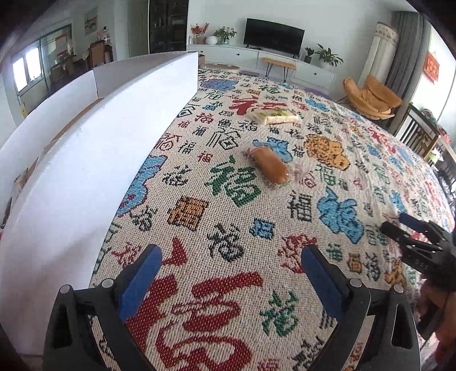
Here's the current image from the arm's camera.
Query: For the small orange sausage, is its width over 5 centimetres? True or false?
Result: False.
Query: Quick one: depth of the small orange sausage in cm?
Result: I'd estimate 19.9 centimetres.
